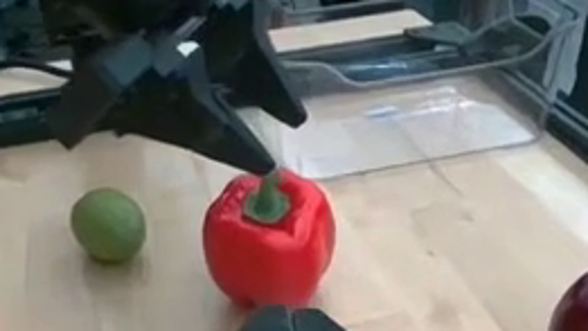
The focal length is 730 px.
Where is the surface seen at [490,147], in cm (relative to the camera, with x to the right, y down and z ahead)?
(16.1, -1.4, 62.9)

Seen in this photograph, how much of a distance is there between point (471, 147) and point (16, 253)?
0.373 m

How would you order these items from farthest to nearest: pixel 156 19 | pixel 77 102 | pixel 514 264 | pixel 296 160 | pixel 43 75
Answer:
pixel 43 75, pixel 296 160, pixel 514 264, pixel 156 19, pixel 77 102

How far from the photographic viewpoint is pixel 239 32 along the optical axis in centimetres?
40.4

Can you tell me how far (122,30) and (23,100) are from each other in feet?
1.268

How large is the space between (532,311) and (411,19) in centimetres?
46.7

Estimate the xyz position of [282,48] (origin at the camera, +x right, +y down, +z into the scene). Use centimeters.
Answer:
(-1.4, -12.5, 79.9)

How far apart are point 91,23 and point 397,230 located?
0.889ft

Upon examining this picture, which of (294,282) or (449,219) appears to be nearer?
(294,282)

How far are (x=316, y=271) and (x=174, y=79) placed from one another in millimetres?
156

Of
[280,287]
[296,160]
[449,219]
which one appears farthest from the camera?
[296,160]

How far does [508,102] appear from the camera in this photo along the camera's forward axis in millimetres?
635

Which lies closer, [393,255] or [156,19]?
[156,19]

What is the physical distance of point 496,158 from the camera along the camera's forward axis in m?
0.616

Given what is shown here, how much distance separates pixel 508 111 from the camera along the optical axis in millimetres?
643

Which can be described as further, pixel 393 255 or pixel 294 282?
pixel 393 255

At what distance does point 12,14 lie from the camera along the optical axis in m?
2.918

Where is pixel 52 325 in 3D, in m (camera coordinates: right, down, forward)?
(-0.154, 0.102, 0.451)

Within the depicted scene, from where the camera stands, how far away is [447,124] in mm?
616

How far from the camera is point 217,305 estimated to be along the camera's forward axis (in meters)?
0.467

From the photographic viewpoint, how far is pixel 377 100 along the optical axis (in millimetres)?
584

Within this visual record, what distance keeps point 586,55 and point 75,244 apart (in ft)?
6.282

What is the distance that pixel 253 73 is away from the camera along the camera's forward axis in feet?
1.365
